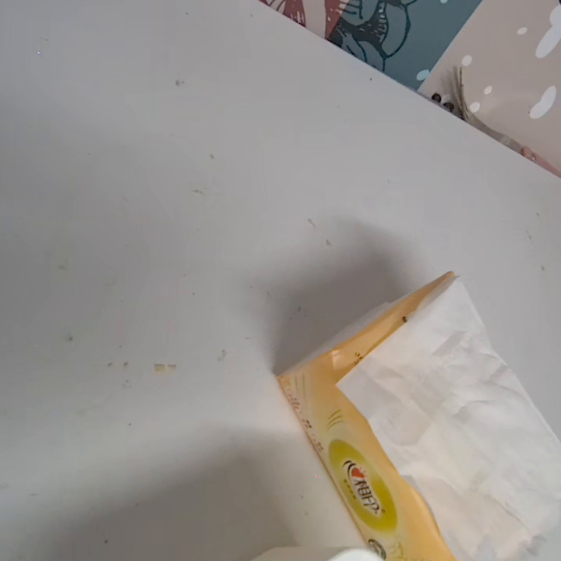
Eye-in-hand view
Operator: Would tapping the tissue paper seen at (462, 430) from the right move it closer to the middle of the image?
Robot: Yes.
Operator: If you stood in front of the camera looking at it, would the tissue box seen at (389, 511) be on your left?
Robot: Yes.
